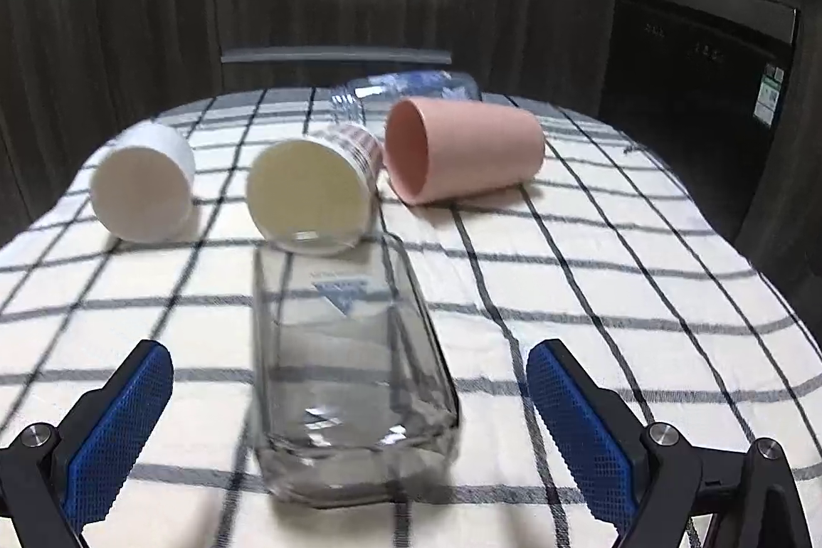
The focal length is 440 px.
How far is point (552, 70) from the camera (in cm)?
98.7
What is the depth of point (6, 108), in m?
0.741
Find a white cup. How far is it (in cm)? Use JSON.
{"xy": [143, 184], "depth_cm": 24.7}
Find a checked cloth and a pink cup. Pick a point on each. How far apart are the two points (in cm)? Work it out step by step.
Checked cloth: at (598, 255), depth ≈ 25.6 cm
Pink cup: at (448, 149), depth ≈ 27.1 cm
Difference across the image ≈ 12.3 cm
Depth difference = 27.1 - 25.6 = 1.5 cm
Straight-line distance = √(difference across the image² + depth difference²) = √(12.3² + 1.5²) = 12.4 cm
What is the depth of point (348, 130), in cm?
28.1
